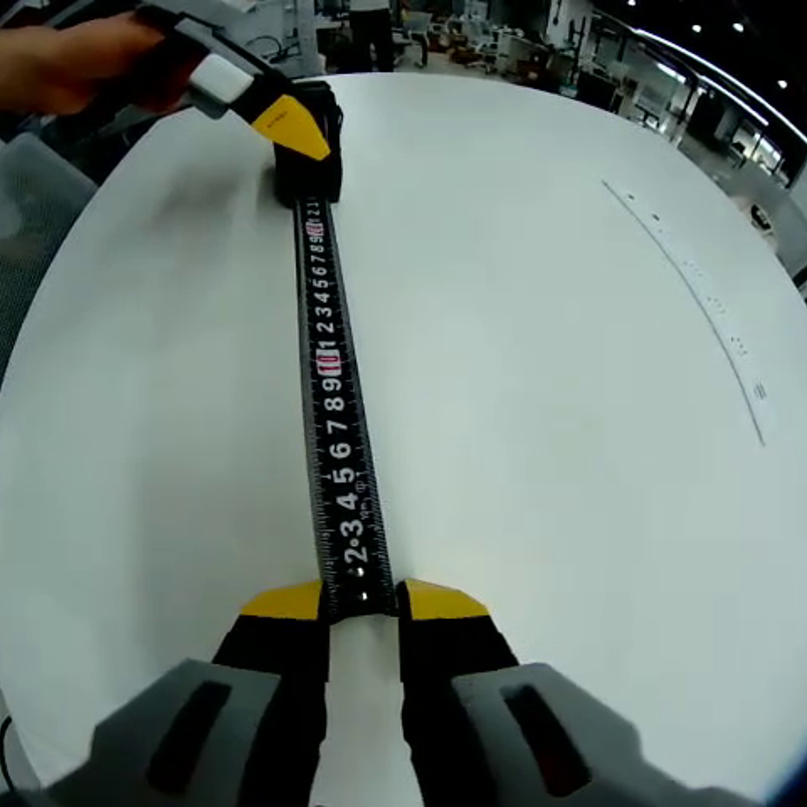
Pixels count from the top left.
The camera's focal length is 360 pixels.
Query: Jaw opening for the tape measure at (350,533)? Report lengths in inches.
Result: 0.9 in
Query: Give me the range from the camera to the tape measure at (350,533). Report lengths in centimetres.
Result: 11.8 cm
